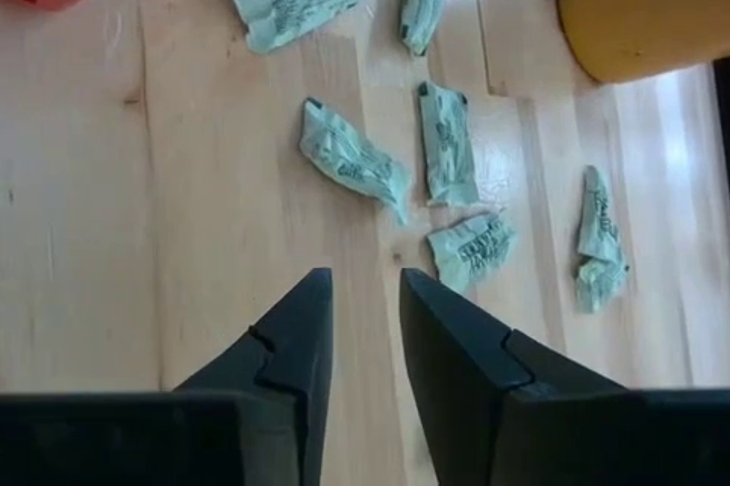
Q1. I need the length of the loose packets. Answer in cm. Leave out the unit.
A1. 5.6

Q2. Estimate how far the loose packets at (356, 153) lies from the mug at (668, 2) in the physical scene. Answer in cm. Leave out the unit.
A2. 20.3

